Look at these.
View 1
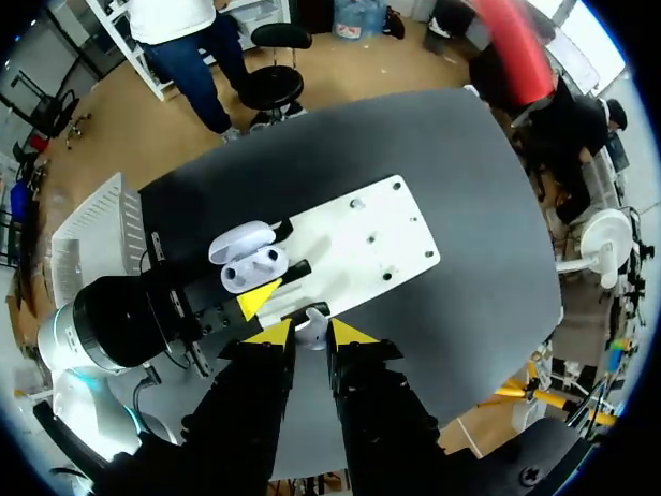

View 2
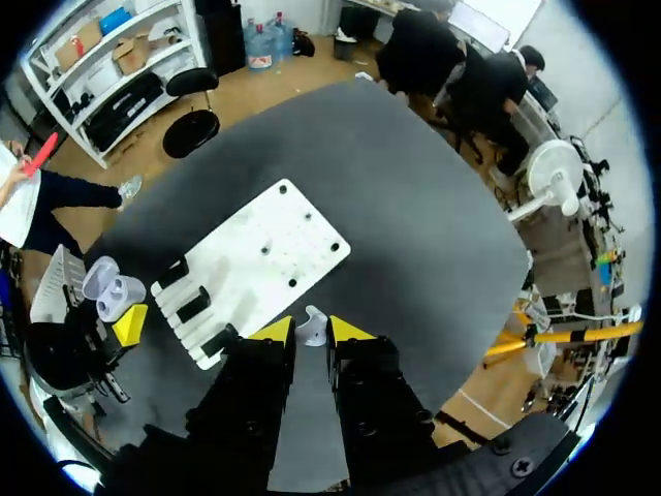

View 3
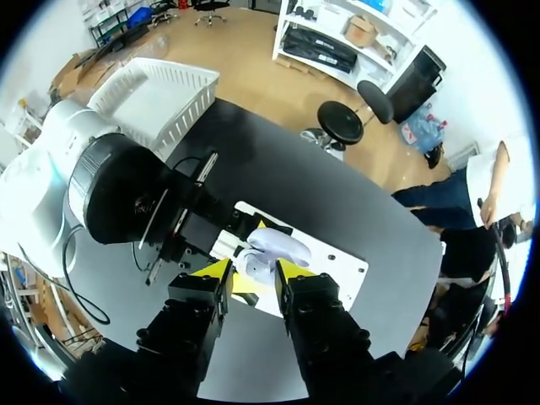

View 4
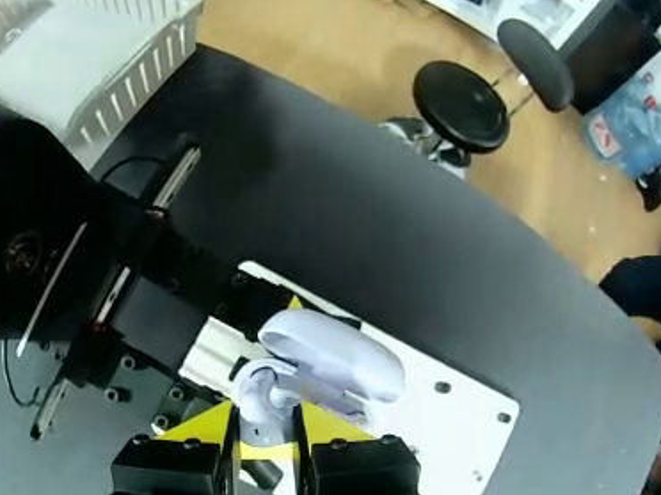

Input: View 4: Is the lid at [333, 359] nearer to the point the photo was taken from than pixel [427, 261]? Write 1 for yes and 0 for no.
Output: 1
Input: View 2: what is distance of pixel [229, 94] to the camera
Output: 1.400 meters.
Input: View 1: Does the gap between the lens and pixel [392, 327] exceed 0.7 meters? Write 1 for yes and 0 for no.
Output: 0
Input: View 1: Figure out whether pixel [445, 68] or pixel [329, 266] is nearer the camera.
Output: Pixel [329, 266].
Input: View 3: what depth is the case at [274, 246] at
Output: 0.118 meters.
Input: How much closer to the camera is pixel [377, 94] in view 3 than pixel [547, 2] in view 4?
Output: 0.575 meters.
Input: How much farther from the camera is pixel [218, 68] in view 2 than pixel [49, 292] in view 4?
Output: 1.276 meters.
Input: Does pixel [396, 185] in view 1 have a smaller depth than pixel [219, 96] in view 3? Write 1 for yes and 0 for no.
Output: 1
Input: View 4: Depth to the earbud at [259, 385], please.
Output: 0.110 meters.
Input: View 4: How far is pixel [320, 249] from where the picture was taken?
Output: 0.323 meters.
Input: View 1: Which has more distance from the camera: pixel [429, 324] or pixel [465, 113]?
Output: Pixel [465, 113].
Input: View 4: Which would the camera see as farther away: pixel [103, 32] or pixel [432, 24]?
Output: Pixel [432, 24].
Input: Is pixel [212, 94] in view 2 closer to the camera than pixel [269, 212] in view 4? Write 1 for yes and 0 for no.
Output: 0
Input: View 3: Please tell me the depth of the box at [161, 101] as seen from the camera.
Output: 0.362 meters.
